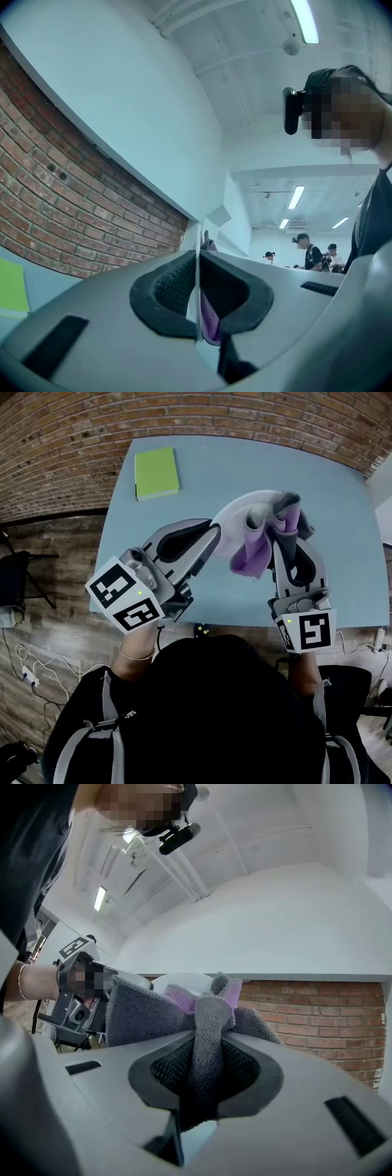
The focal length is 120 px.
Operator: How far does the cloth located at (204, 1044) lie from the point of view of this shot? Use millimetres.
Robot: 86 mm
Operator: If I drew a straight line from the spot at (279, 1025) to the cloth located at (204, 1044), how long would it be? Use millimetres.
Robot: 688 mm
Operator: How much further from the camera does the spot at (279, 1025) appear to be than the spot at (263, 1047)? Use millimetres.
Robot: 476 mm
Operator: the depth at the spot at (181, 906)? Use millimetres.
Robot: 2011 mm
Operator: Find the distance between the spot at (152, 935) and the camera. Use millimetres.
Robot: 2149 mm
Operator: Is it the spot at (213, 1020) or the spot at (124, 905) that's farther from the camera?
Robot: the spot at (124, 905)
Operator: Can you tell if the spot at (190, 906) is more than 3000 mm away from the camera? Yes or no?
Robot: no
